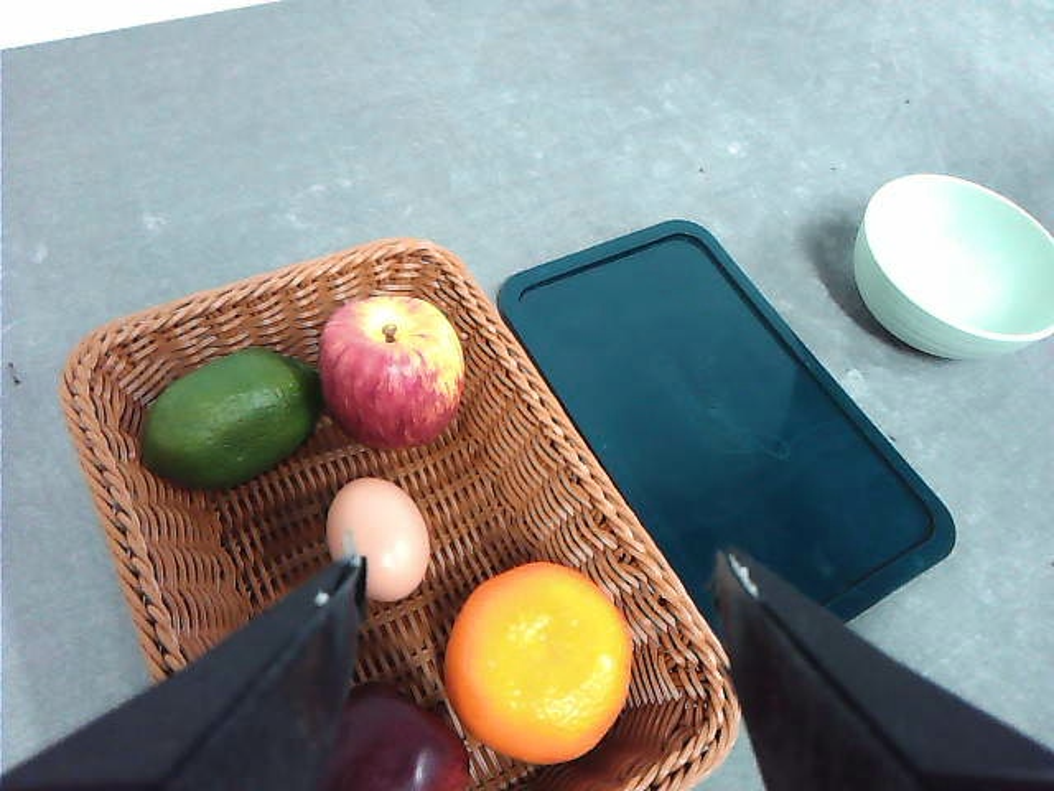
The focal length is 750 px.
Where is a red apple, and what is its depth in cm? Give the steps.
Pixel: (392, 361)
Edge pixels: (391, 295), (391, 447)
Apparent span = 447 - 295 = 152 px
Actual span ≈ 7.5 cm
Distance = focal length · actual span / apparent span = 750 · 7.5 / 152 = 37.0 cm
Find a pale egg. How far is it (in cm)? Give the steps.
Pixel: (374, 519)
Edge pixels: (339, 492), (420, 581)
Apparent span = √((420 - 339)² + (581 - 492)²) = 120 px
Actual span ≈ 5.5 cm
Distance = focal length · actual span / apparent span = 750 · 5.5 / 120 = 34.4 cm
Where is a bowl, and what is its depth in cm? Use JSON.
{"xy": [952, 262], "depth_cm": 53.8}
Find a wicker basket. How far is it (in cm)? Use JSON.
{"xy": [511, 490], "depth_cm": 38.3}
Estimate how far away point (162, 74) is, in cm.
54.9
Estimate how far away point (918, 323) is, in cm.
47.2
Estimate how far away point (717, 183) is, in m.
0.56
